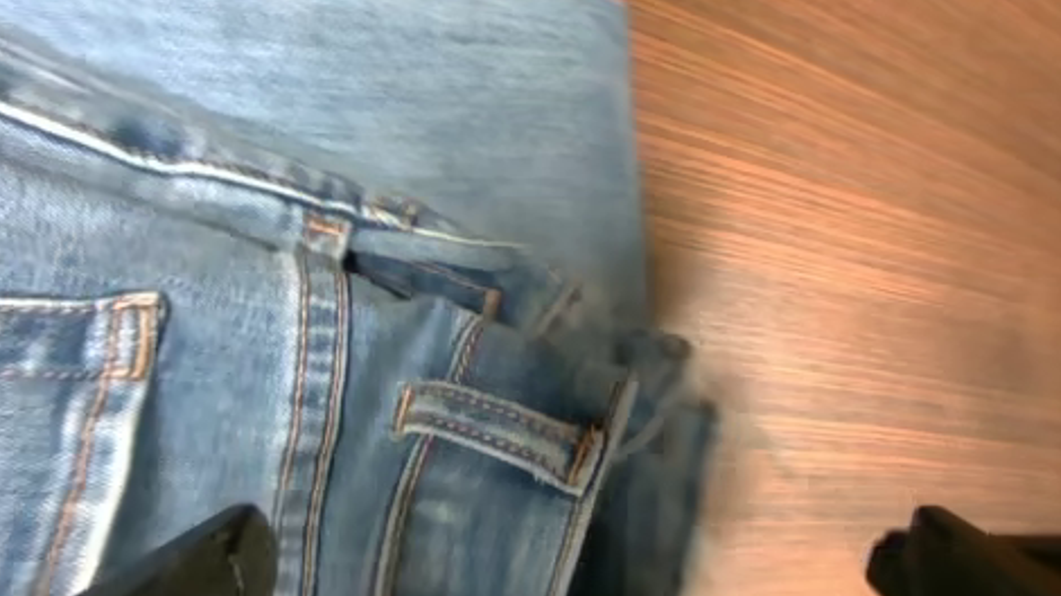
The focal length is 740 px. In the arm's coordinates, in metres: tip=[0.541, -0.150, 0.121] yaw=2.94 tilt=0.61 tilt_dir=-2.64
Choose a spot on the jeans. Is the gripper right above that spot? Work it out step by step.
Jeans: at (211, 283)
Going straight down, the gripper lands at: (380, 372)
Gap right in the picture ≈ -0.042 m
Gap up in the picture ≈ 0.025 m
Picture right, in the arm's axes = (cos(yaw), sin(yaw)) = (cos(2.94), sin(2.94)) = (-0.980, 0.200)
Picture up, in the arm's axes = (-sin(yaw), cos(yaw)) = (-0.200, -0.980)
Move = gap right · picture right + gap up · picture up = -0.042 · (-0.980, 0.200) + 0.025 · (-0.200, -0.980) = (0.036, -0.033) m
Goal = tip + move = (0.541, -0.150) + (0.036, -0.033) = (0.577, -0.183) m
Distance to move = √(0.036² + (-0.033)²) = 0.049 m
Lined up (within 0.02 m)? 0.049 ≥ 0.02, so no
